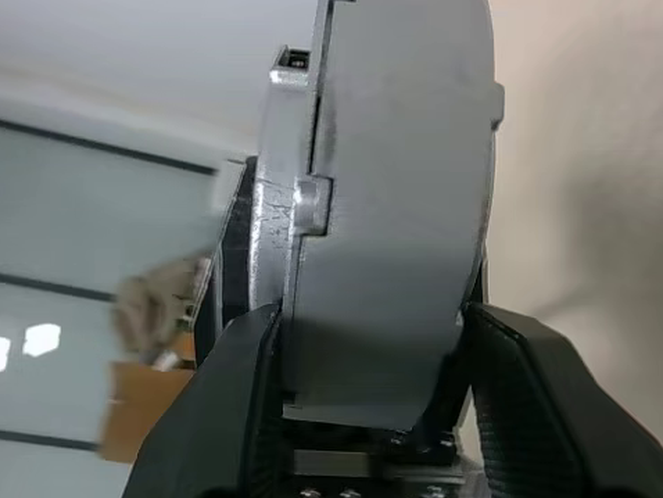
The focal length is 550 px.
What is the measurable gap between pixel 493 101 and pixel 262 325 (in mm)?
49

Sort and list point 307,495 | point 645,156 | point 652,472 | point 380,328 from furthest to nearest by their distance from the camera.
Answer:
point 645,156 → point 307,495 → point 380,328 → point 652,472

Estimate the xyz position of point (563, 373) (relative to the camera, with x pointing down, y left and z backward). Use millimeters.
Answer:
(16, -30, -71)

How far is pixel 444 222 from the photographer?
0.266 feet

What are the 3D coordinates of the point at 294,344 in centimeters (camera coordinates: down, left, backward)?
(1.5, 0.6, -8.7)

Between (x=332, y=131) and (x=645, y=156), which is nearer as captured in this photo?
(x=332, y=131)

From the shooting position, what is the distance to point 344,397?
9.3 centimetres

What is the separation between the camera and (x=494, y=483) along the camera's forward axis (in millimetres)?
81

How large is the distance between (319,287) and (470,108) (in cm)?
3.5

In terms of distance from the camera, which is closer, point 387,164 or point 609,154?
point 387,164

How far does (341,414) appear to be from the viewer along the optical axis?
0.095m

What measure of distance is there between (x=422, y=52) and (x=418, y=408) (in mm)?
59

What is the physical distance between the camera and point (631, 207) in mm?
200

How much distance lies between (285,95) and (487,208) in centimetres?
3.7

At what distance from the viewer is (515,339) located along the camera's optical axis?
0.077 m

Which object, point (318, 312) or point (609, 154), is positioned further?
point (609, 154)

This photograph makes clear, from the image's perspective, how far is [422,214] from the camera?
81 millimetres

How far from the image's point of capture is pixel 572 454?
0.063 meters

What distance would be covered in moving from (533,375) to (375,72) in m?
0.049

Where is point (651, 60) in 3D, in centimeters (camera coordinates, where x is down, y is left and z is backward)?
(-6.8, -11.6, -20.2)

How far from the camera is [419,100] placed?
0.084 m

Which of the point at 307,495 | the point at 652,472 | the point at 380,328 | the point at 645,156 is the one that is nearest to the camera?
the point at 652,472
